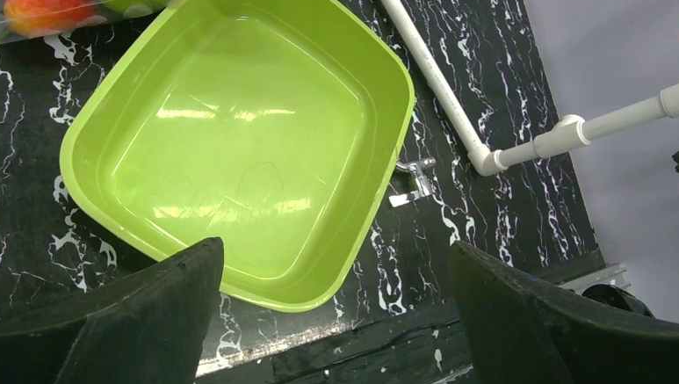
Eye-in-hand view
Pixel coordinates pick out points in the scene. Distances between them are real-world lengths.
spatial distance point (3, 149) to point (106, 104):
4.3 inches
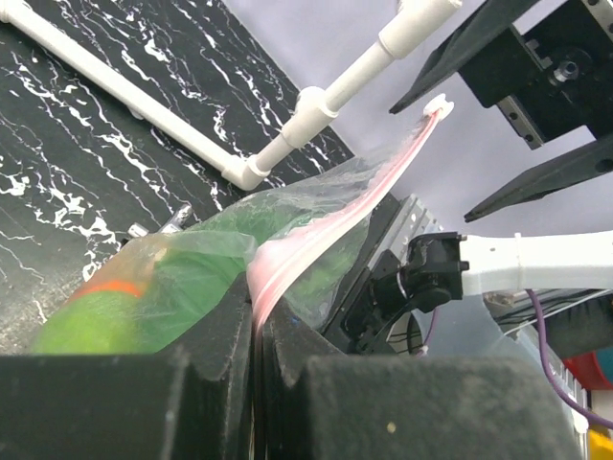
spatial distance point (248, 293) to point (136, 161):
16.2 inches
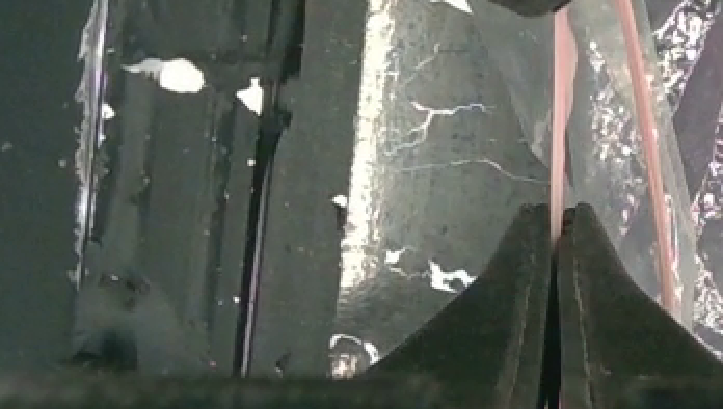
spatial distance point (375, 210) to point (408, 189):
0.6 inches
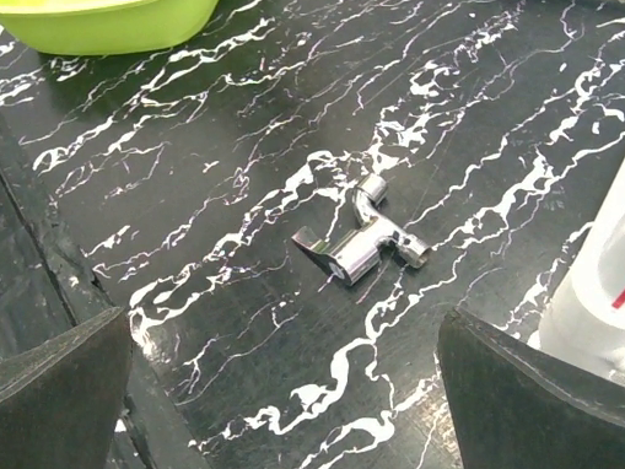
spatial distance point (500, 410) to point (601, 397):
0.9 inches
